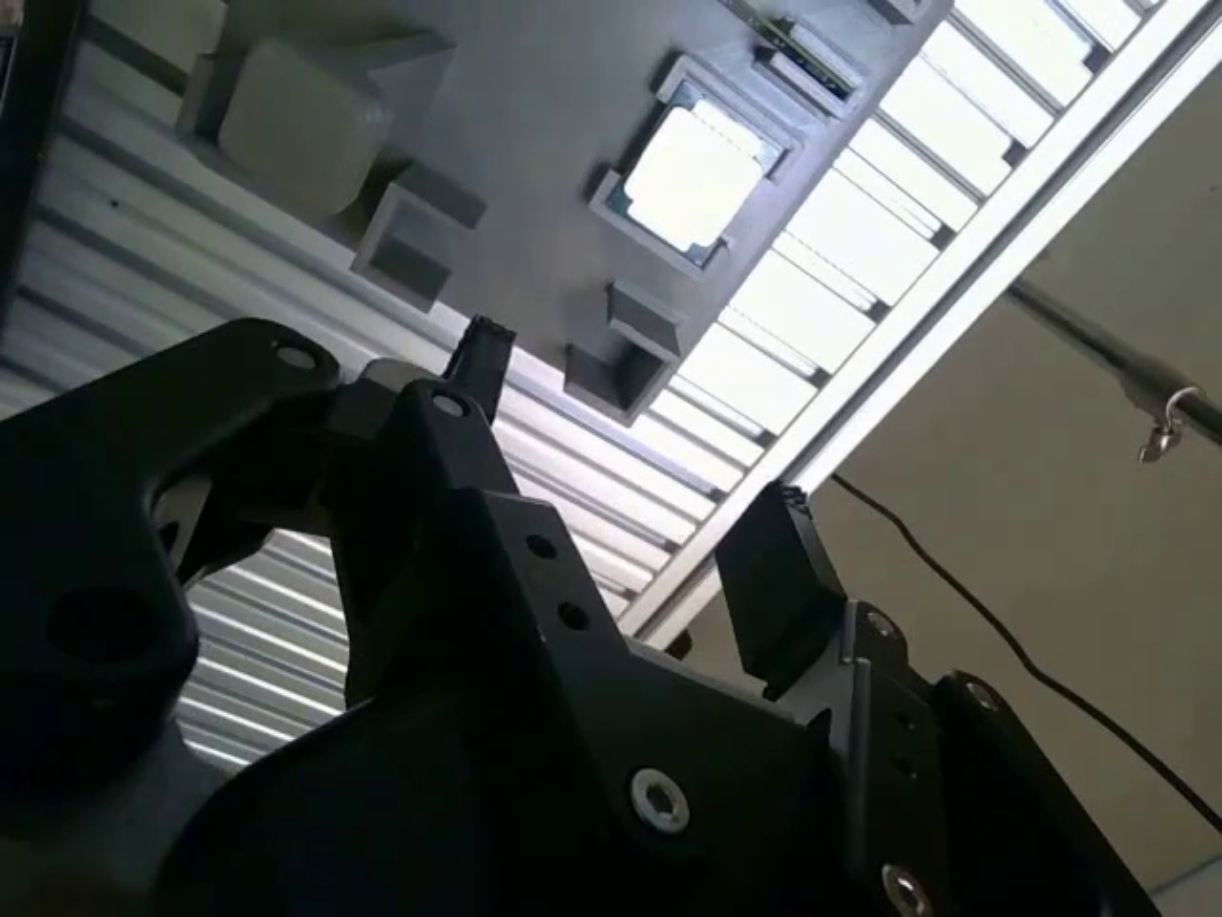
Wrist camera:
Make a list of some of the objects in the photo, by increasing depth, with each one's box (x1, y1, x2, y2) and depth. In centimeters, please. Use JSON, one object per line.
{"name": "gray plastic block", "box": [328, 31, 454, 159], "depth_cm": 22.1}
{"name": "gray plastic block", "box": [176, 53, 244, 143], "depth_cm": 24.7}
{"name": "gray plastic block", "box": [758, 21, 865, 118], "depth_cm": 26.4}
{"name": "gray plastic block", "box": [590, 168, 720, 279], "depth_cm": 28.9}
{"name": "gray plastic block", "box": [351, 162, 485, 311], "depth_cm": 30.8}
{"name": "gray plastic block", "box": [565, 285, 682, 424], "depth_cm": 32.7}
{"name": "metal hook", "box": [1138, 386, 1201, 464], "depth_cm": 47.2}
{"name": "metal rod", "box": [1008, 281, 1222, 445], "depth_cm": 47.8}

